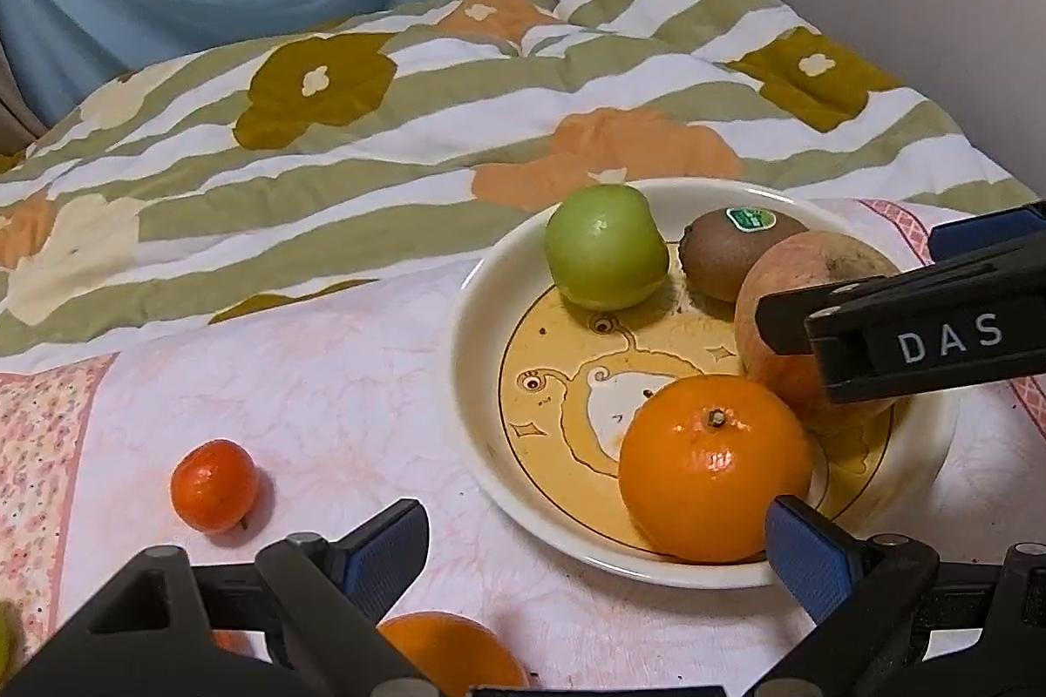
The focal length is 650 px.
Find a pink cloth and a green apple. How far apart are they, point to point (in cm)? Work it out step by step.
Pink cloth: pixel (329, 384), depth ~ 27.6 cm
Green apple: pixel (606, 245), depth ~ 25.7 cm
Difference across the image ~ 13.6 cm
Depth difference = 27.6 - 25.7 = 1.9 cm
Distance = sqrt(difference across the image**2 + depth difference**2) = sqrt(13.6**2 + 1.9**2) = 13.7 cm
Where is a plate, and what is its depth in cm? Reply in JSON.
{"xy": [478, 401], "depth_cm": 24.3}
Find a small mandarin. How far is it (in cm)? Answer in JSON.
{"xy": [213, 483], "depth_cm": 21.3}
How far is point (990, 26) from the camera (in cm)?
75.3
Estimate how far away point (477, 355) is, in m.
0.256
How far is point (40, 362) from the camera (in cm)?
56.0
